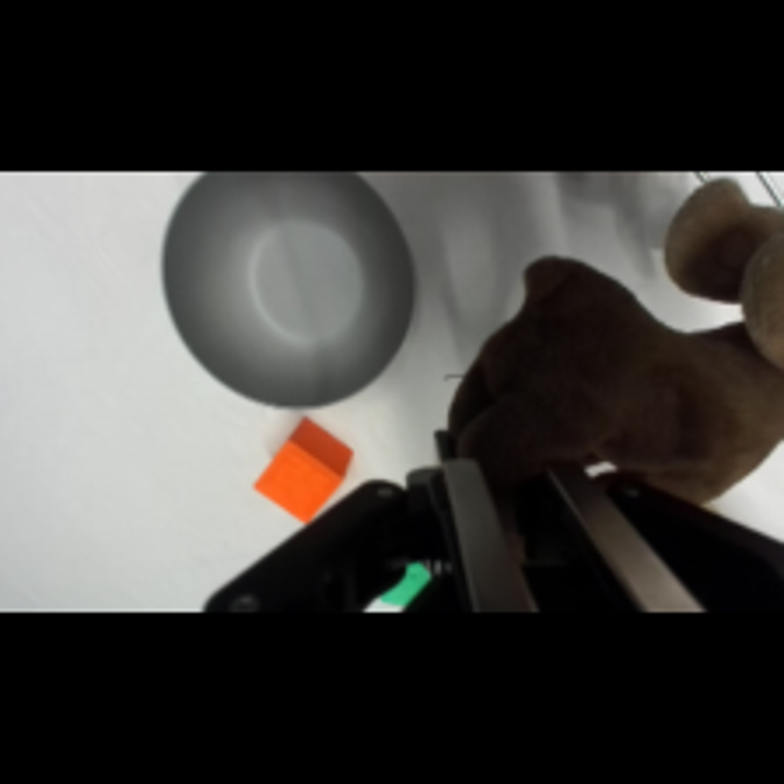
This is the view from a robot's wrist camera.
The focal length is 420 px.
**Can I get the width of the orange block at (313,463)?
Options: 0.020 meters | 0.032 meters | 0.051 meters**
0.051 meters

